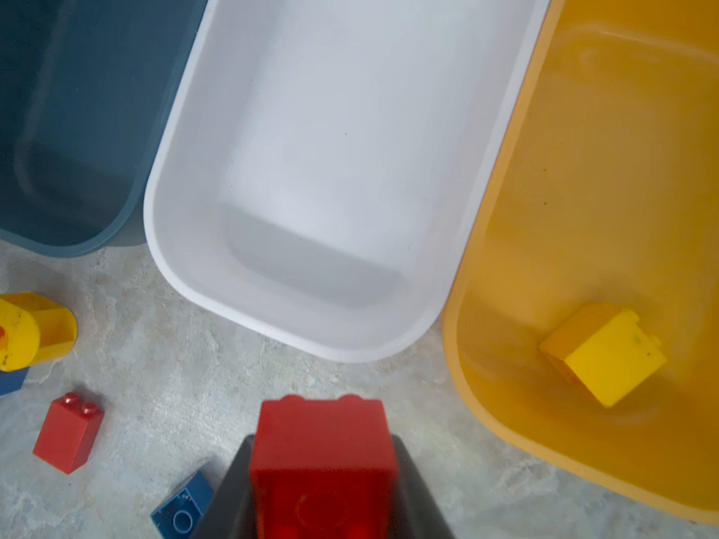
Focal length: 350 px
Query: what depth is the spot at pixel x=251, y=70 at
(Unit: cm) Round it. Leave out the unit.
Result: 22
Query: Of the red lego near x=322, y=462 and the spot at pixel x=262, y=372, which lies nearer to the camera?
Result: red lego near x=322, y=462
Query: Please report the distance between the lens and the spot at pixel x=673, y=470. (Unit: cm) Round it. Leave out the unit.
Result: 19
